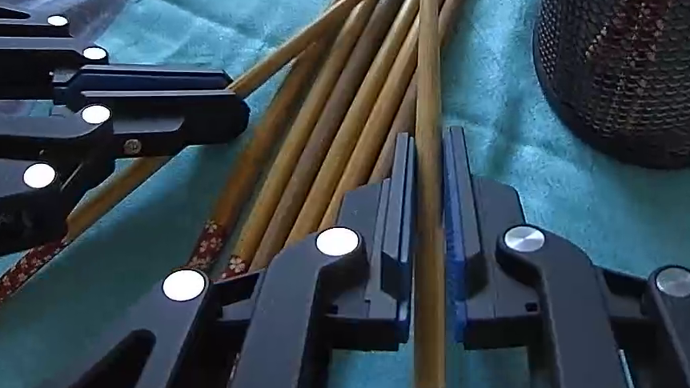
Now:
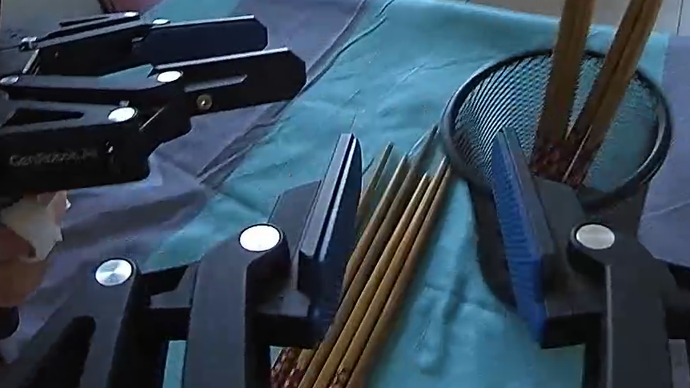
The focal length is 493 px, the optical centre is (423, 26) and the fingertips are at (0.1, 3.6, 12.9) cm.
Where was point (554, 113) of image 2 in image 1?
out of view
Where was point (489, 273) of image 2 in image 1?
[557, 92]
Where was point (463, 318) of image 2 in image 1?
[521, 174]
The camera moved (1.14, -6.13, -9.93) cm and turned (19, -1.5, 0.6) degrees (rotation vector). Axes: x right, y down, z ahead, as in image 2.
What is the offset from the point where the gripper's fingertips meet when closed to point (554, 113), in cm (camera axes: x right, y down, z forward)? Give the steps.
Match in image 1: out of view, so can't triangulate
Depth ≈ 20.3 cm
Right of the camera ≈ 5.6 cm
Down from the camera ≈ 3.7 cm
From the fingertips = (right, down, depth) - fingertips = (5.6, 3.7, 20.3) - (0.1, 3.6, 12.9) = (5.5, 0.1, 7.4) cm
Is that point where the fingertips would close? no
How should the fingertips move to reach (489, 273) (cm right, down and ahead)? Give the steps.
Match in image 1: (557, 92)
Lens distortion: significant, but it mostly cancels in the depth
With the camera's turn undone = (557, 92) rotated by (-19, 1.5, -0.6) degrees = (588, 273)
Parallax in x = 588 - 489 = 99 px
Pixels from centre = 588 - 423 = 165 px
Depth = (focal length × move right - pixels from centre × move ahead) / parallax = (493 × 1.14 - 165 × (-9.93)) / 99 = (562.02 - (-1638.45)) / 99 = 2200.47 / 99 = 22.2 cm
Right of the camera ≈ 3.3 cm
Down from the camera ≈ 12.3 cm
From the fingertips = (right, down, depth) - fingertips = (3.3, 12.3, 22.2) - (0.1, 3.6, 12.9) = (3.2, 8.7, 9.3) cm
Is that point where the fingertips would close? no
